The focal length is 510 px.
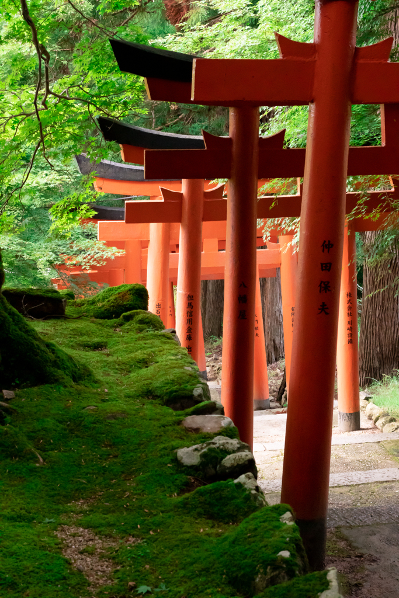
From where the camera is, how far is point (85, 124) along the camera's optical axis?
631cm

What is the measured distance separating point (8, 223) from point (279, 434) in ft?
18.8

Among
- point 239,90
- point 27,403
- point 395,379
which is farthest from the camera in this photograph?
point 395,379

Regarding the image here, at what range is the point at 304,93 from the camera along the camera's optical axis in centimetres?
416

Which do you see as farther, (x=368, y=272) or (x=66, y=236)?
(x=368, y=272)

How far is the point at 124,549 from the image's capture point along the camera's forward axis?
7.36 feet

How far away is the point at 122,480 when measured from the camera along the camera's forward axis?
2.79 m

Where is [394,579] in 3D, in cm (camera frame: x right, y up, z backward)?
(151, -218, -394)

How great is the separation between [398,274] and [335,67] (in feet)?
24.4

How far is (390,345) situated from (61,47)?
1093cm

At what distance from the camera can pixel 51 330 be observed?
4.96 m

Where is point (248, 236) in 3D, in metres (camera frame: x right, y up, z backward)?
(0.49, 0.63, -5.05)

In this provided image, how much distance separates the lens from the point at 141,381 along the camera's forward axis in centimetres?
396

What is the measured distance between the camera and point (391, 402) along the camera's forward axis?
9.24 meters

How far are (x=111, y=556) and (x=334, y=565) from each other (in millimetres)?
2756

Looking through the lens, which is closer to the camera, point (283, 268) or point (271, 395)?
point (283, 268)

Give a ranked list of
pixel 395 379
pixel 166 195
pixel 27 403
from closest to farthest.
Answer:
1. pixel 27 403
2. pixel 166 195
3. pixel 395 379

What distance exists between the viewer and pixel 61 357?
374 cm

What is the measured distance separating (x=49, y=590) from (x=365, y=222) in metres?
7.93

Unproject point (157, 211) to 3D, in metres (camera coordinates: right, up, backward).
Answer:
(-0.65, 1.36, -7.83)

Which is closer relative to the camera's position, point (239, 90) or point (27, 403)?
point (27, 403)

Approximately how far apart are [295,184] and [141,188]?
3.54 m

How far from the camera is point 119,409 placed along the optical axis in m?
3.44
